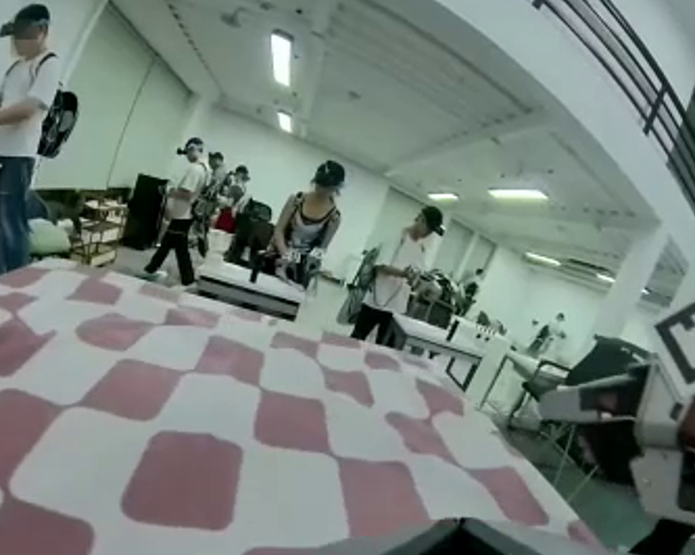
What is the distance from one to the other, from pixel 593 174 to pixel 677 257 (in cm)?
155.4

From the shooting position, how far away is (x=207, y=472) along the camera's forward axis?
0.191 metres

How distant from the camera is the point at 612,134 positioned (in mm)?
1907

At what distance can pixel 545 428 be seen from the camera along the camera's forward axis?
212.3cm

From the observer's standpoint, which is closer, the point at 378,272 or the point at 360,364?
the point at 360,364

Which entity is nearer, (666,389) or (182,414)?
(666,389)

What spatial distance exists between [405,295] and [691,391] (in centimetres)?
248.3

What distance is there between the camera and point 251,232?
4021 millimetres

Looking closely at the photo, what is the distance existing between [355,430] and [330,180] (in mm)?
1946

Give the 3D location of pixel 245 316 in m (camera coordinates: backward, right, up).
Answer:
(-0.503, -0.157, -0.054)

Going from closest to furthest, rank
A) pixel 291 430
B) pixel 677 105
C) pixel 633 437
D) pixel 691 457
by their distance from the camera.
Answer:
pixel 691 457 → pixel 633 437 → pixel 291 430 → pixel 677 105

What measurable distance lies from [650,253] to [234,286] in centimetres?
357.4

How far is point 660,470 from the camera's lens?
4.26 inches

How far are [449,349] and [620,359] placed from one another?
1335 mm

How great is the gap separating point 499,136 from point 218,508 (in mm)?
3556

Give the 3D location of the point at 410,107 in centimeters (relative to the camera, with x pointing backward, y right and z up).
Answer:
(-381.9, 64.0, 210.4)

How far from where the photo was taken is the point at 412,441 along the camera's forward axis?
0.290m

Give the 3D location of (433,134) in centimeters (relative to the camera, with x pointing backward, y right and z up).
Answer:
(-428.3, 105.5, 200.9)

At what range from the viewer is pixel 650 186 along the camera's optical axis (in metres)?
2.049

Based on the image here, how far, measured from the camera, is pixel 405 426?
1.033ft

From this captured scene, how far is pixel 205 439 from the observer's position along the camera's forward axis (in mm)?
223

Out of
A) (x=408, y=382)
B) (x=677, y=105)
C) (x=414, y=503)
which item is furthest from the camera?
(x=677, y=105)

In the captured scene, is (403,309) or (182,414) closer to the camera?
(182,414)
